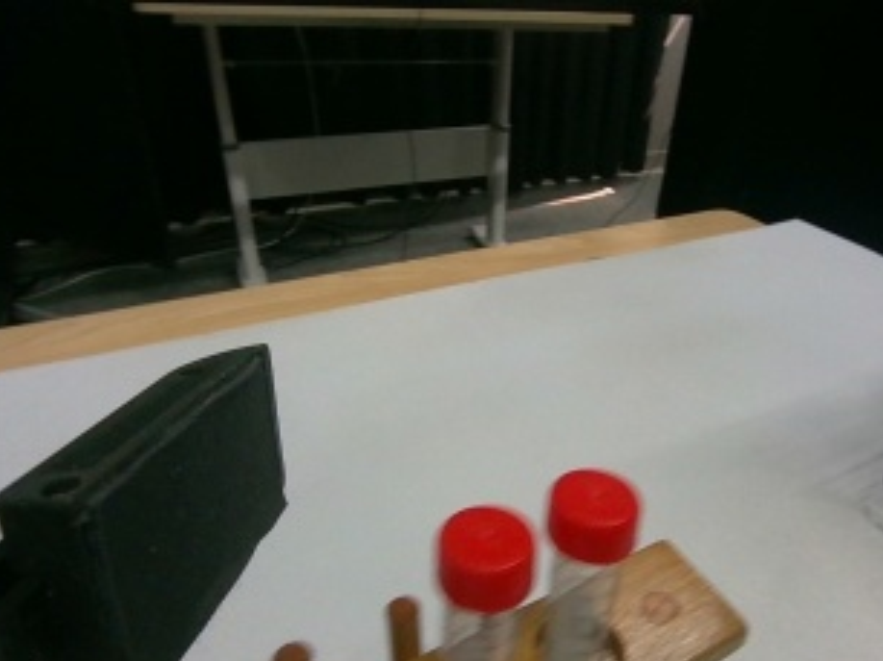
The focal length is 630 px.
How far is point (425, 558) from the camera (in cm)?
28.1
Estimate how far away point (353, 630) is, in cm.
24.9
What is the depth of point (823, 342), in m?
0.47
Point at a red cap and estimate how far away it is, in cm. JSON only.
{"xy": [595, 506], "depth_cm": 13.5}
